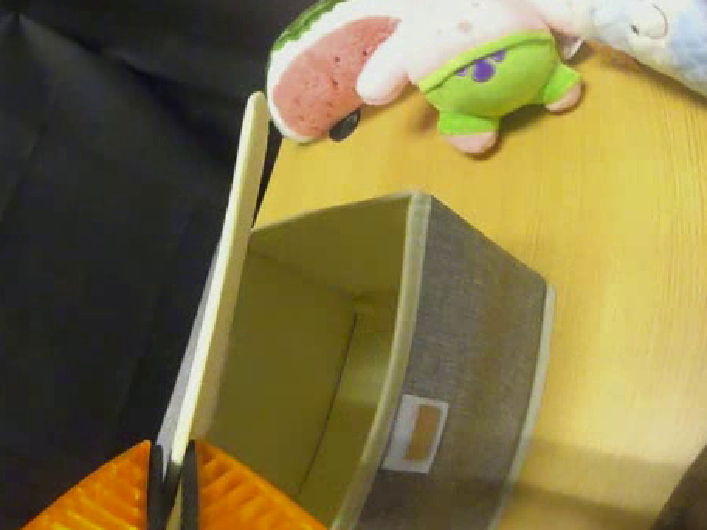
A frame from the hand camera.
### Of the surface at 557,298 and the open storage box at 456,361, is the latter farther from the camera? Return a boolean.
False

### What's the distance from my viewpoint to the surface at 580,58 (cm)? Just the number.
40.7

### Guess how far the surface at 406,445 is from the lens. Use cm. Just the number.
21.3

### The surface at 591,206: less than 60 cm from camera? Return a boolean.
True

### What's the distance to the surface at 59,231 from the camera position (cm)? Just the number.
83.5

### Of the surface at 231,146 and the surface at 287,109, which one is farther from the camera?
surface at 231,146

### What is the Euclidean distance between the open storage box at 456,361 and the surface at 557,298 (cm)? Just the number.
15.6

### Checking: how far is the surface at 580,58 from the surface at 59,231 (cm)? Just the number.
89.5

